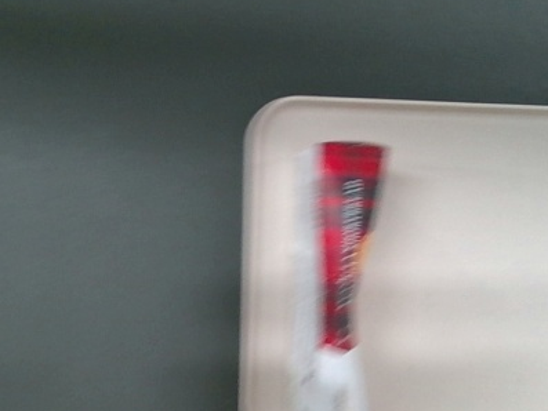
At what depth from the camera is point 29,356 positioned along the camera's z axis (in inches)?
14.76

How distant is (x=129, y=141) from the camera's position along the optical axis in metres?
0.39

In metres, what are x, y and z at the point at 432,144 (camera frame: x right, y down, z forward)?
(0.117, -0.045, 0.419)

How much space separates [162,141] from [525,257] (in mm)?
291

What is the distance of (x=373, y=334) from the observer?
0.41 metres

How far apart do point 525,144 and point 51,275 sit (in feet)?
1.21

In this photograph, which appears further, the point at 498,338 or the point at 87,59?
the point at 498,338

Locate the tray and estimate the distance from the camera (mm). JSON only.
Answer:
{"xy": [523, 279], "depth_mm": 429}

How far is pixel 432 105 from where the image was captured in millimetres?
419

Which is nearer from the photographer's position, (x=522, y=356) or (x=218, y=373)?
(x=218, y=373)

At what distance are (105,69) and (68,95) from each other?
0.03 meters

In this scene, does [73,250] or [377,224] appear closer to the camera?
[73,250]

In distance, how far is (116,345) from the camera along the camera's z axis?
38.4 centimetres

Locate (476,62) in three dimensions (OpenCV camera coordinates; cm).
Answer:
(15.0, -10.5, 42.6)

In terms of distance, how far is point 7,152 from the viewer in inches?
14.76

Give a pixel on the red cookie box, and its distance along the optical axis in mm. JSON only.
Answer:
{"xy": [344, 294], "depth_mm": 366}

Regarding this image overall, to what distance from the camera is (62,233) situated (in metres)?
0.38

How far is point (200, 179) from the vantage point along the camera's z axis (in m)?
0.40

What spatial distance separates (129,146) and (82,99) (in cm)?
4.7
